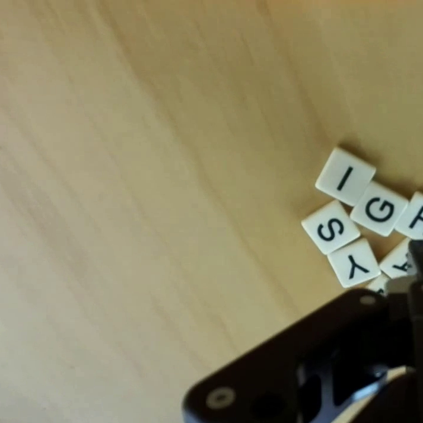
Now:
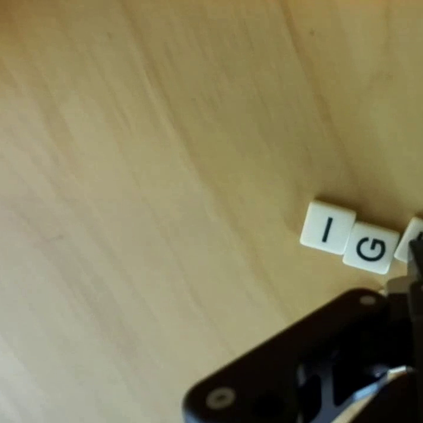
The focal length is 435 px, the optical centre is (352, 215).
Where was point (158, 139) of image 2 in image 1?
[91, 35]
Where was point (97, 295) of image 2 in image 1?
[42, 209]
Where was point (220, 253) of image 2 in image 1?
[165, 162]
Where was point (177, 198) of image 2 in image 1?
[115, 102]
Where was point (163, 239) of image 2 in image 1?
[105, 148]
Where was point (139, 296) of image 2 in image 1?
[85, 210]
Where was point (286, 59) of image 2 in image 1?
out of view
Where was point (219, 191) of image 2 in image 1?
[158, 93]
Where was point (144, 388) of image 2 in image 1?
[99, 308]
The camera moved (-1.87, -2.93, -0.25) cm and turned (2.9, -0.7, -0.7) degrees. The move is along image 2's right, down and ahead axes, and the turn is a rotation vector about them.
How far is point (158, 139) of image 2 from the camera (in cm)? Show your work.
In image 1: (91, 35)
Lens distortion: small
With the camera's turn undone = (91, 35) rotated by (-2.9, 0.7, 0.7) degrees = (105, 58)
Shift in y = 58 − 139 = -81 px
Pixels from centre = 58 − 215 = -157 px
Depth = (focal length × move down − pixels from centre × move ahead) ÷ shift = (435 × (-2.93) − (-157) × (-0.25)) ÷ (-81) = (-1274.55 − 39.25) ÷ (-81) = -1313.8 ÷ (-81) = 16.2 cm
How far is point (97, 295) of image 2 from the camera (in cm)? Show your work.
In image 1: (42, 209)
Lens distortion: small
With the camera's turn undone = (42, 209) rotated by (-2.9, 0.7, 0.7) degrees = (50, 227)
Shift in y = 227 − 295 = -68 px
Pixels from centre = 227 − 215 = 12 px
Depth = (focal length × move down − pixels from centre × move ahead) ÷ shift = (435 × (-2.93) − 12 × (-0.25)) ÷ (-68) = (-1274.55 − (-3)) ÷ (-68) = -1271.55 ÷ (-68) = 18.7 cm
